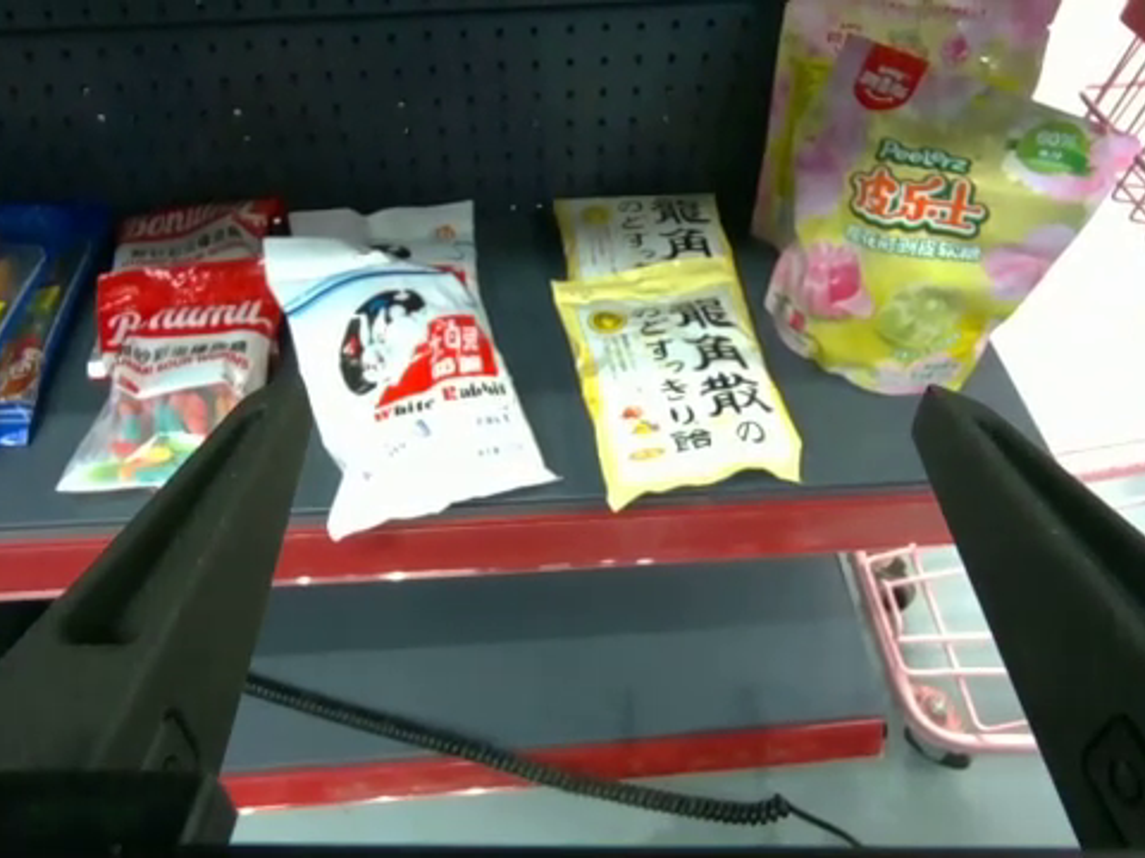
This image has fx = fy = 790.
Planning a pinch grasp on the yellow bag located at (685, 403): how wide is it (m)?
Close to 0.118 m.

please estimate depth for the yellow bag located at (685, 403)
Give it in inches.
Close to 19.2 in.

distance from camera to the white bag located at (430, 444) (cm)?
About 44.1 cm.

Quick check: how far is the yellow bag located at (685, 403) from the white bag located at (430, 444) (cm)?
Roughly 16.0 cm.

